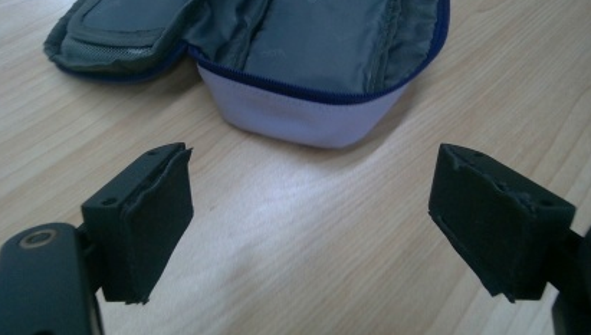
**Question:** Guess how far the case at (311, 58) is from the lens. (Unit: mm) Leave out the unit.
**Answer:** 214

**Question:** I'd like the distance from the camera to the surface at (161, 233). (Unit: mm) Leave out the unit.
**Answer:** 83

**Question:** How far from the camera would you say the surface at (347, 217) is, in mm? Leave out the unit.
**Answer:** 178

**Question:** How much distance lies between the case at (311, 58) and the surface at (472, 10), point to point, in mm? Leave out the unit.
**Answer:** 150

